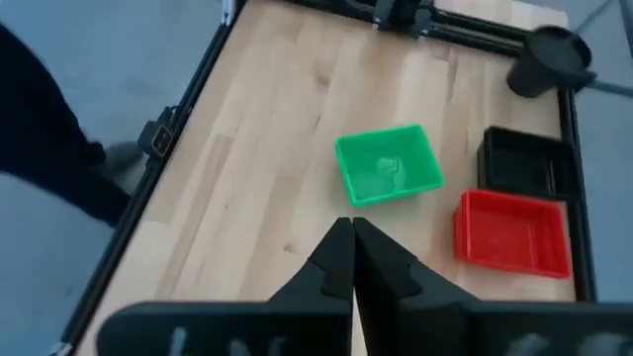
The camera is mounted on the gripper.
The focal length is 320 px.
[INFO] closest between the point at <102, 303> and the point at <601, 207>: point at <102, 303>
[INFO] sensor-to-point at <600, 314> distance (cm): 3
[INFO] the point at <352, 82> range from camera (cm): 66
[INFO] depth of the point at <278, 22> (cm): 71
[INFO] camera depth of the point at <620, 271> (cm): 135
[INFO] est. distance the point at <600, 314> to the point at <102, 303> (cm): 57
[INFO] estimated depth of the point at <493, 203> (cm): 52
